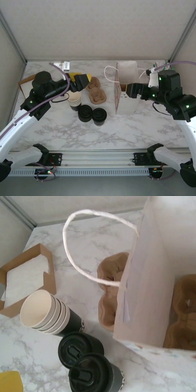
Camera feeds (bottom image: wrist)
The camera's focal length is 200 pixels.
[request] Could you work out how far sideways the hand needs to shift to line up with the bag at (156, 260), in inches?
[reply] Should be 2.4 inches to the right.
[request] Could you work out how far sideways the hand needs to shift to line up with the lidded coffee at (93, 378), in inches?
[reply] Should be 1.7 inches to the left.
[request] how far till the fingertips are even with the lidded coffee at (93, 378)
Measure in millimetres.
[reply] Still 190 millimetres.
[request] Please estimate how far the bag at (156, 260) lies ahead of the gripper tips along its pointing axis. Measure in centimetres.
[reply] I'd say 25.0 centimetres.
